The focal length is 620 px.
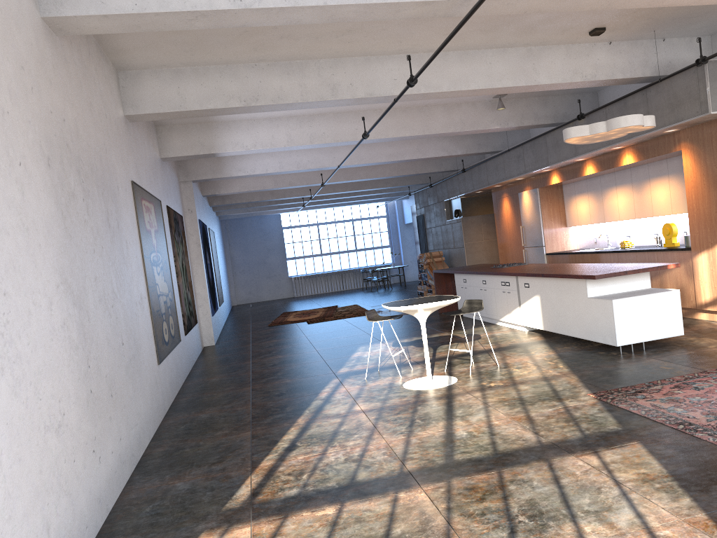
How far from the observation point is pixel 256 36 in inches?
258

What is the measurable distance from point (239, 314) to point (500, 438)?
55.5ft

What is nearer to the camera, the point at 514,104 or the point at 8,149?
the point at 8,149

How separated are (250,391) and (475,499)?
4616mm

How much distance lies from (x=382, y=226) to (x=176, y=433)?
21408mm

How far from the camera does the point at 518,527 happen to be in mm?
3358

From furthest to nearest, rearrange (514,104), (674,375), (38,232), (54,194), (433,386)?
(514,104) > (433,386) > (674,375) > (54,194) > (38,232)

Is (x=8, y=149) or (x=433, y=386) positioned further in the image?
(x=433, y=386)

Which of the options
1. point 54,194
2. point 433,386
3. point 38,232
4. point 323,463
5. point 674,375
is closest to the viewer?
point 38,232

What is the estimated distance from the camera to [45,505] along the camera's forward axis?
317 cm

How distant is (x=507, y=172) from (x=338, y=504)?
10583 millimetres

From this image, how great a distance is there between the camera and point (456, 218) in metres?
17.2

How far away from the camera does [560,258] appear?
41.5 feet

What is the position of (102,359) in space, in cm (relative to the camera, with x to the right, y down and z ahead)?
(-214, 58, 470)

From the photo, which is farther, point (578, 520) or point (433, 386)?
point (433, 386)

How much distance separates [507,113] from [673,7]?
160 inches

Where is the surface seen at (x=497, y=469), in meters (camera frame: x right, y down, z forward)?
(0.77, 1.27, 4.21)

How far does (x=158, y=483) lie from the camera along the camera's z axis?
15.7ft

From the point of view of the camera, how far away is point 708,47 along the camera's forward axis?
28.5ft

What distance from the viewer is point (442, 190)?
1784 centimetres

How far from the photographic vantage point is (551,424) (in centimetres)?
502

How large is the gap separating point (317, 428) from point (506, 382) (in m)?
2.14

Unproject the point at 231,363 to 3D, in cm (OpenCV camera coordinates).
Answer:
(-256, 135, 1035)
